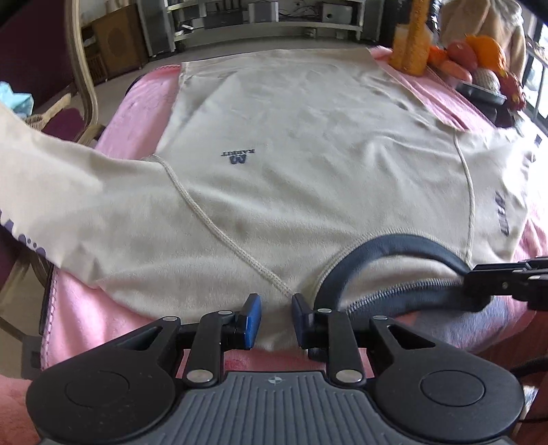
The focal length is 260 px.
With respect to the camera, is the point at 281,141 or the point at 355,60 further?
the point at 355,60

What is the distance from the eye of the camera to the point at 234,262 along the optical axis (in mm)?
180

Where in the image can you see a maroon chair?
[78, 68]

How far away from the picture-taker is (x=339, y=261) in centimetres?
17.6

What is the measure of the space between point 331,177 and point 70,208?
249 millimetres

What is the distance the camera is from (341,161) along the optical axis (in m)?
0.237

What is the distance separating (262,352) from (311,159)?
0.589 ft

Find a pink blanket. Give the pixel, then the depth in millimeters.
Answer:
(137, 102), 347 millimeters

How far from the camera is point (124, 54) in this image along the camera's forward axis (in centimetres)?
138.1

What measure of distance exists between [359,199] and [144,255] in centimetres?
18.3

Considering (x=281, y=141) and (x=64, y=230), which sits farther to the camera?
(x=281, y=141)

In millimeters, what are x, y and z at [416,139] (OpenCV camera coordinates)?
(173, -127, 264)

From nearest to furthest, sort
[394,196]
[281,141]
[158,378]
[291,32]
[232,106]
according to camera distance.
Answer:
[158,378] < [394,196] < [281,141] < [232,106] < [291,32]

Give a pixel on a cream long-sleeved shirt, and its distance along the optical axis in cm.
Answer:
(308, 154), 24.3 cm

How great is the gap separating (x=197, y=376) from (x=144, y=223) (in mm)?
170

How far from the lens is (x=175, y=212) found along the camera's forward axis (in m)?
0.202

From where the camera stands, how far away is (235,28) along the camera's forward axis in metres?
1.584

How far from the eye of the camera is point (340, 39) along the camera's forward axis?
1763 millimetres

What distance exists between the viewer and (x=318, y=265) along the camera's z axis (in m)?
0.177

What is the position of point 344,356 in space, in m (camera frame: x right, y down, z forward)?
(0.020, 0.034, 0.068)
